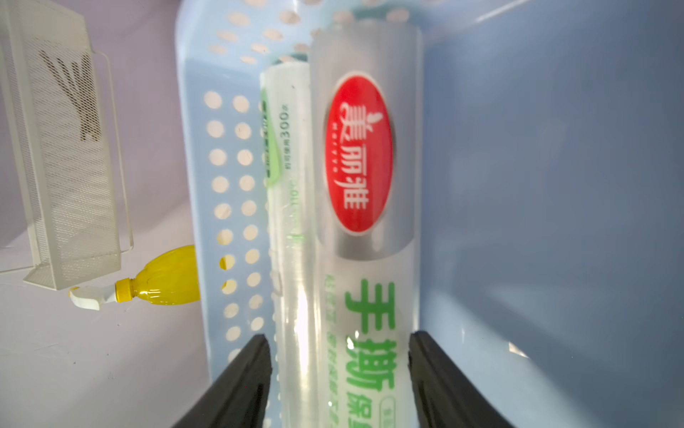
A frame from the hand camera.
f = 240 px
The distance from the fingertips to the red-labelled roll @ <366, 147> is 2.9 in.
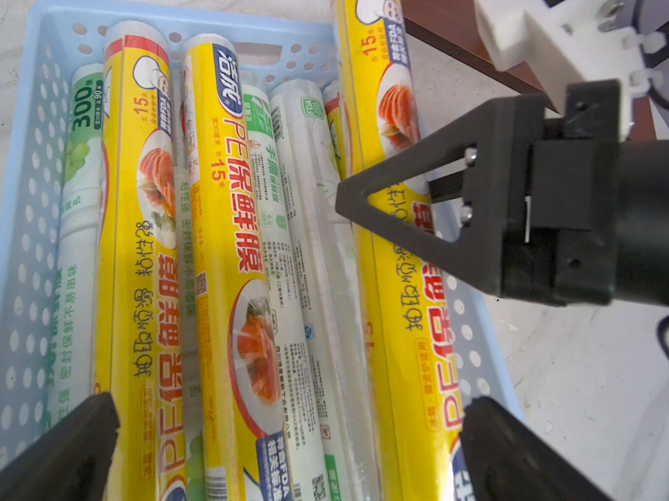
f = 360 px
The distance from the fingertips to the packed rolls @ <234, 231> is 4.5 in.
